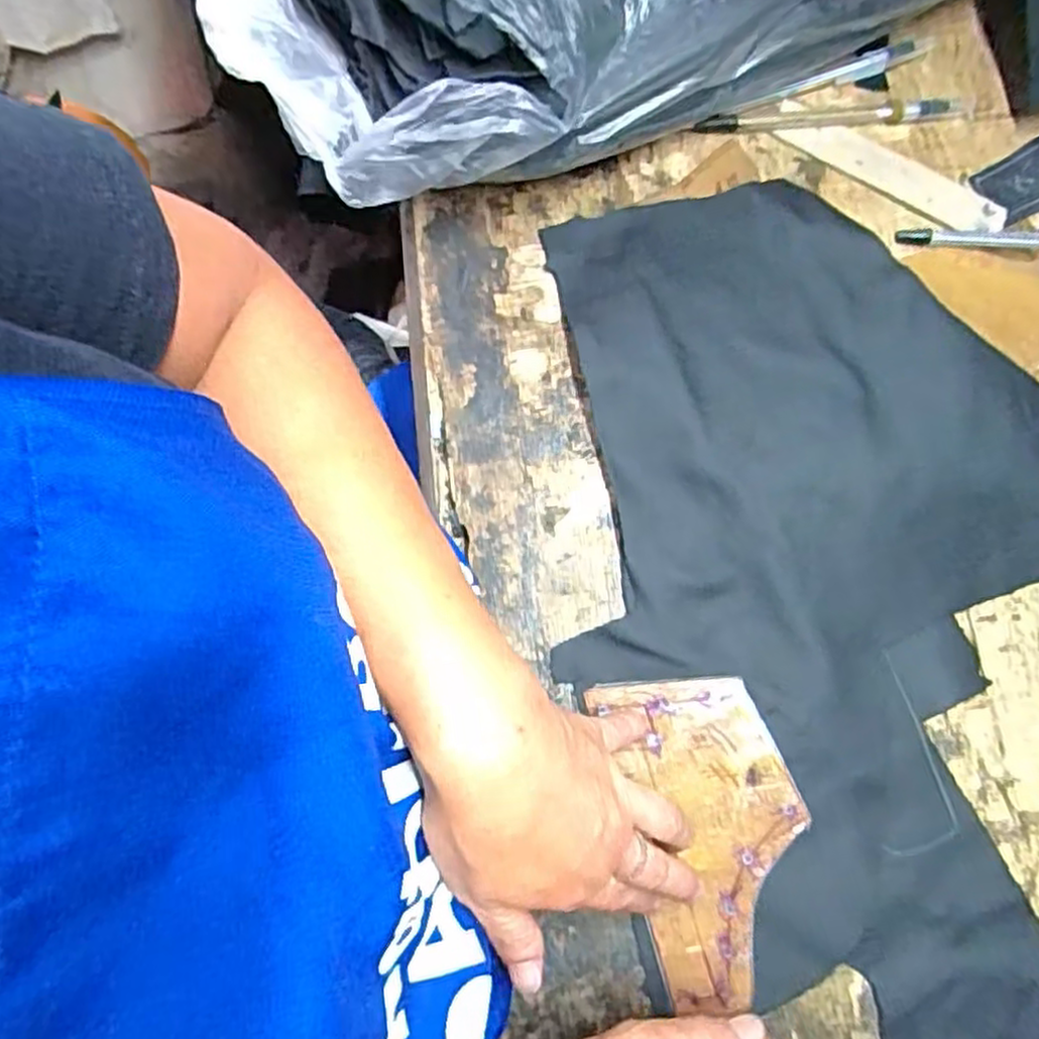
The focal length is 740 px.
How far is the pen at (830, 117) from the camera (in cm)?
40.8
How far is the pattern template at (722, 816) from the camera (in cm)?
33.7
